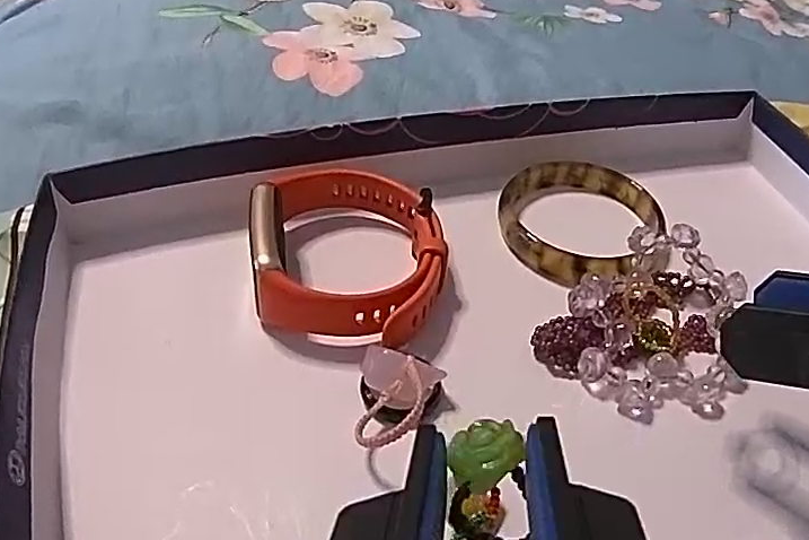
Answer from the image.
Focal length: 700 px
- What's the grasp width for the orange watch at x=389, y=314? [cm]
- 5.9 centimetres
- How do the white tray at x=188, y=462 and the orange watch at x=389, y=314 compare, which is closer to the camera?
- the white tray
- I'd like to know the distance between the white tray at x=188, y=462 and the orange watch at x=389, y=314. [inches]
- 2.8 inches
